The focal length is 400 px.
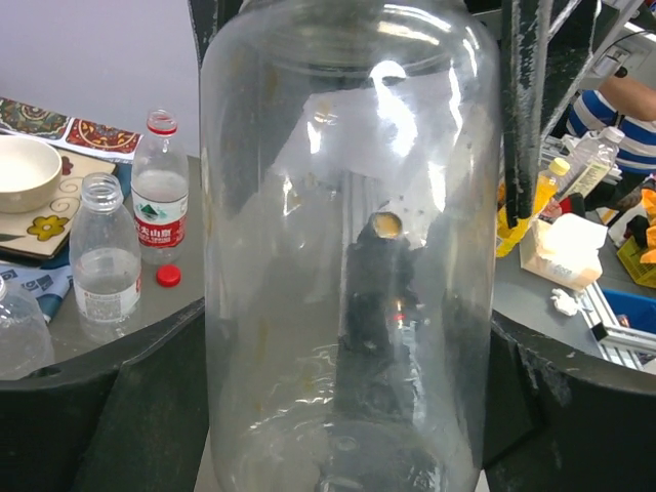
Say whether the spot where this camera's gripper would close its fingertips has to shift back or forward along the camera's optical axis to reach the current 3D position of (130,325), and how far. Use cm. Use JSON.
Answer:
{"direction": "forward", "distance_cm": 32.1}

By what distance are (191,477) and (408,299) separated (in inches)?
3.39

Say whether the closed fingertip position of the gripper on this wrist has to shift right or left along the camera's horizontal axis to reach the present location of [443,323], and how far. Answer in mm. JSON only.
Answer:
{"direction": "right", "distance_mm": 22}

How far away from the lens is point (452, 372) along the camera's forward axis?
0.301ft

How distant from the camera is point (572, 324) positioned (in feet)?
2.451

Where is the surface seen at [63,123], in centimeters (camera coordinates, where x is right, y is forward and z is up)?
(-47.3, 69.3, 21.6)

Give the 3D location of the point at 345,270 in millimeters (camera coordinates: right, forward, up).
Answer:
(2, 73, -4)

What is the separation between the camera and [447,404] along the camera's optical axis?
9.2 centimetres

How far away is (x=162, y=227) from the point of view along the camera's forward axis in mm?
507

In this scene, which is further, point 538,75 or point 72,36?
point 72,36

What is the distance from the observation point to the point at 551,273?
79.9 cm

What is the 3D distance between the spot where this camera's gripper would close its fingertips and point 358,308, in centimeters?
7.6

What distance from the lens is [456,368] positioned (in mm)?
92

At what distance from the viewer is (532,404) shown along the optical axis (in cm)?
8.1

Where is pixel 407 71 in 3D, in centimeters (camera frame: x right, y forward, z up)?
(1.3, 7.0, 3.1)

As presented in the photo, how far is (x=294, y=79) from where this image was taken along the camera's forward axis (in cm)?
7.0

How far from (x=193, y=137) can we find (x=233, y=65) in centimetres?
76.7

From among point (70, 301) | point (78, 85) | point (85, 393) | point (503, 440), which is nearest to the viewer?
point (85, 393)

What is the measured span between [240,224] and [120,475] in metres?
0.055

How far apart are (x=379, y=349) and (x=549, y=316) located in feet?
2.544

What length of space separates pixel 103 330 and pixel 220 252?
44.7cm

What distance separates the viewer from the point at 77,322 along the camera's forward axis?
1.568 feet

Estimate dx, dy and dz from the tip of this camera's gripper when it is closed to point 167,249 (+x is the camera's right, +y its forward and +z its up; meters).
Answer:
(-0.226, 0.394, 0.015)

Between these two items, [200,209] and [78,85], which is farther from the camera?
[78,85]

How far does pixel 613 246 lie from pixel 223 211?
309.1 centimetres

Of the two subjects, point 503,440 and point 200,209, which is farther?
point 200,209

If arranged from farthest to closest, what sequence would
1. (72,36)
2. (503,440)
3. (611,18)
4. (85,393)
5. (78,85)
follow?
(78,85)
(72,36)
(611,18)
(503,440)
(85,393)
